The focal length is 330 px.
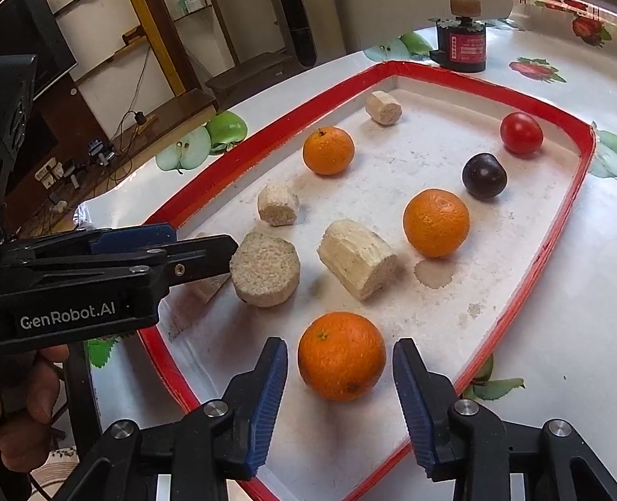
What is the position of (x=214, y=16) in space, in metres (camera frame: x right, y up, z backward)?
(-0.574, 1.348, -1.472)

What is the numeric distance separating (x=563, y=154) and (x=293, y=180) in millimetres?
208

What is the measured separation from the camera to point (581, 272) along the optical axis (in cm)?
13.1

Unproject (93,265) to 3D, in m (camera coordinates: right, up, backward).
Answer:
(-0.079, -0.005, -0.100)

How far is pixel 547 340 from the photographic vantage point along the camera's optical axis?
11.8 cm

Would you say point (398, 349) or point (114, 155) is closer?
point (398, 349)

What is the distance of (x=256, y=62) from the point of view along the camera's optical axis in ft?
4.54

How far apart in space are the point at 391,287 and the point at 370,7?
198.0 cm

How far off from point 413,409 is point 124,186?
0.30 metres

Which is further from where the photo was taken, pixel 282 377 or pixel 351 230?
pixel 351 230

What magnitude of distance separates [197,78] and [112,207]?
5.999 ft

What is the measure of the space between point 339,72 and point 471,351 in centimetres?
30.2

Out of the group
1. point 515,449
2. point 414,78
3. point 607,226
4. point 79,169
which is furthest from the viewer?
point 79,169

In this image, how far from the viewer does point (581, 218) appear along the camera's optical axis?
0.15m

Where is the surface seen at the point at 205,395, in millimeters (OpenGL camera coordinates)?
(-54, -73, -148)

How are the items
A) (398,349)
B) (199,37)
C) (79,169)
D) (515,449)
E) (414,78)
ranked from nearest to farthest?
(515,449) → (398,349) → (414,78) → (79,169) → (199,37)

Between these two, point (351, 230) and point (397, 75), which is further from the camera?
point (397, 75)

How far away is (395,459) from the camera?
9.1cm

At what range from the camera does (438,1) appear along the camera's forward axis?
113.3cm

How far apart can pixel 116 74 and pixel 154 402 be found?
201.5 cm

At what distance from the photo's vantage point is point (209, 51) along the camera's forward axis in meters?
1.68

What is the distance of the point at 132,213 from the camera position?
0.857 feet

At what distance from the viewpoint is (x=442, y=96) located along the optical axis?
25.4 cm
